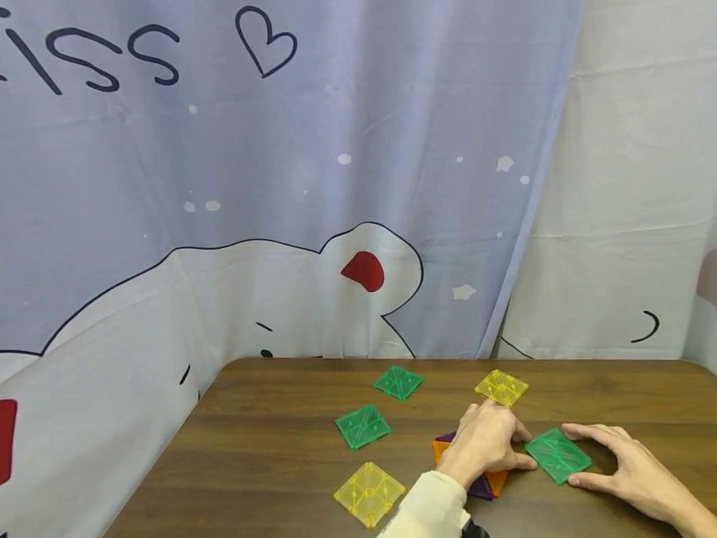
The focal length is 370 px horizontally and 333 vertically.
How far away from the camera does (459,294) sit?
2.285 ft

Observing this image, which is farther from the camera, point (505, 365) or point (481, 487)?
point (505, 365)

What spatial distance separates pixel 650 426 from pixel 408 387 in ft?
1.375

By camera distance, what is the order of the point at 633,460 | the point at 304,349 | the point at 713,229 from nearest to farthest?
1. the point at 633,460
2. the point at 713,229
3. the point at 304,349

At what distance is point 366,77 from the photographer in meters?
0.534

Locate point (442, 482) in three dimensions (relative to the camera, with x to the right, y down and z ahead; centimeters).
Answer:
(10.2, 28.8, 43.7)

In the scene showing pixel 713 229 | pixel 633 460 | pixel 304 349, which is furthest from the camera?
pixel 304 349

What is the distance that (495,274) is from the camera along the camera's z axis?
67.3 cm

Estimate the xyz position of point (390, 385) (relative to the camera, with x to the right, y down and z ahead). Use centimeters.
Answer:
(6.4, 25.7, 72.3)

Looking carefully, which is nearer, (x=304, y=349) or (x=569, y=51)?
(x=569, y=51)

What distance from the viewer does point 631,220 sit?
0.580 metres

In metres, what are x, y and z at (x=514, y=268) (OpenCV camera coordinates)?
(0.280, -0.002, 0.633)

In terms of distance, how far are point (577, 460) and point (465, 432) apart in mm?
200

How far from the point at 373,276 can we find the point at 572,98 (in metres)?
0.458

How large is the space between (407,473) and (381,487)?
0.046 m

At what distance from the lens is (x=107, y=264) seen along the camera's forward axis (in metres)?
0.597

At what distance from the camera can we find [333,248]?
700 mm

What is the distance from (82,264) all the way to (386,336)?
20.86 inches

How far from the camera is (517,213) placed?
63.1 cm

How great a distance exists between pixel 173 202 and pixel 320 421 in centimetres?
49.9

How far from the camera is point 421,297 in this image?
2.353 ft

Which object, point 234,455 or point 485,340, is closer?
point 234,455

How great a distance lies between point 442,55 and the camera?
0.506 m
